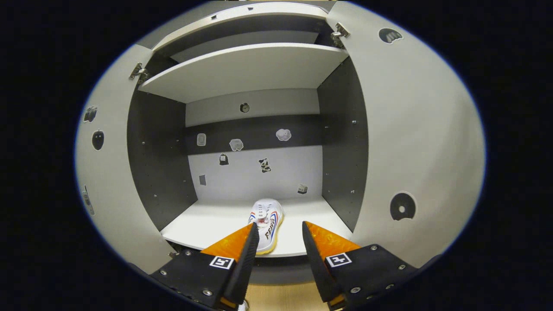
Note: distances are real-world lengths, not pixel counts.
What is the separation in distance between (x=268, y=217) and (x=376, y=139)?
0.963 ft

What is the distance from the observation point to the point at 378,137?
15.5 cm

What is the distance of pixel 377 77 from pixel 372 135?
9.9 cm

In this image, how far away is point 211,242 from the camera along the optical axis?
0.26 meters

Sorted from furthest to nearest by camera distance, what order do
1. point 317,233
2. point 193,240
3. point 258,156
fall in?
point 258,156 > point 193,240 > point 317,233

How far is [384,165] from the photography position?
14.7 centimetres

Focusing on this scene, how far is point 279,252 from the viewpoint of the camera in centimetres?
23.7

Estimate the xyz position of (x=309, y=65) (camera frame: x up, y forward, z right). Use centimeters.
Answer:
(26.3, 26.2, 8.0)

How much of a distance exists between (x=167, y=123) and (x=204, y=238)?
1.382ft

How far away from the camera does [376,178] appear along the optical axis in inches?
6.52

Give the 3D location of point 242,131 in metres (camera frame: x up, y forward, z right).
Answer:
(0.108, 0.462, -0.121)

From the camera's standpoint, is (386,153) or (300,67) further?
(300,67)

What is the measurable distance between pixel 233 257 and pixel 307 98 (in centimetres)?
50.8

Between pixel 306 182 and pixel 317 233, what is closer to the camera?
pixel 317 233

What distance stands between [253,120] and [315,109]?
0.716 ft

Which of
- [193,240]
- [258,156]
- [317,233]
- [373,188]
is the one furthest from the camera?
[258,156]

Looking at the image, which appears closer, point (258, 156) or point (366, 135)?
point (366, 135)

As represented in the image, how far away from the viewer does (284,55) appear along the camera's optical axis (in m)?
0.22

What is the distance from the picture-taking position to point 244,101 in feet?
1.45

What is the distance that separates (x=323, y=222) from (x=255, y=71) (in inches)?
19.50

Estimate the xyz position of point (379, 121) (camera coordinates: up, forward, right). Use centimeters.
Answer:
(5.8, 14.5, 13.9)

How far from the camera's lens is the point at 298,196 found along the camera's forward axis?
0.51m

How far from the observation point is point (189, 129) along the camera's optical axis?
0.45 metres
